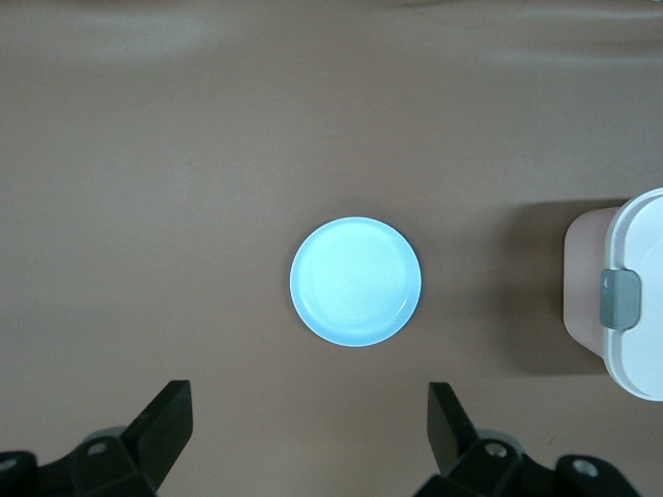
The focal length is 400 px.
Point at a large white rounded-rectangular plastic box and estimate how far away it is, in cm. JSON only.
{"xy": [634, 312], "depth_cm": 42.8}
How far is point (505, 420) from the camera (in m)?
0.60
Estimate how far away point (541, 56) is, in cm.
55.6
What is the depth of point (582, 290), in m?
0.51
